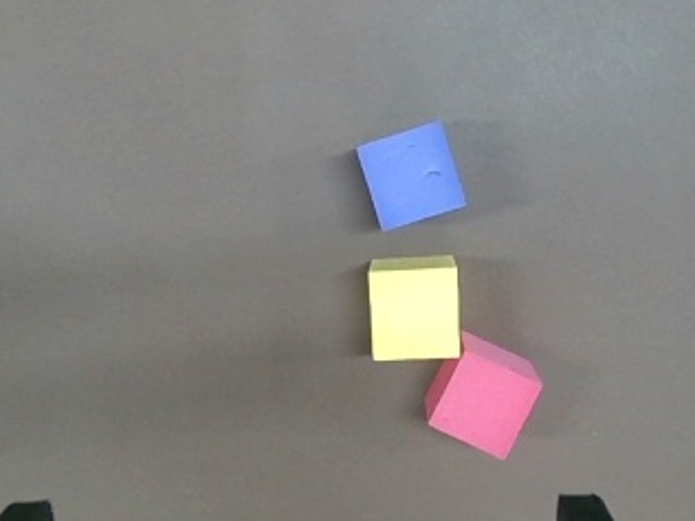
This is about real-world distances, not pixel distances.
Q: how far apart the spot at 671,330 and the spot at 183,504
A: approximately 39.3 centimetres
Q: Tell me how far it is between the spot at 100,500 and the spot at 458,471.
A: approximately 27.9 centimetres
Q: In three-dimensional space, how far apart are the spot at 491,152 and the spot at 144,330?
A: approximately 29.3 centimetres
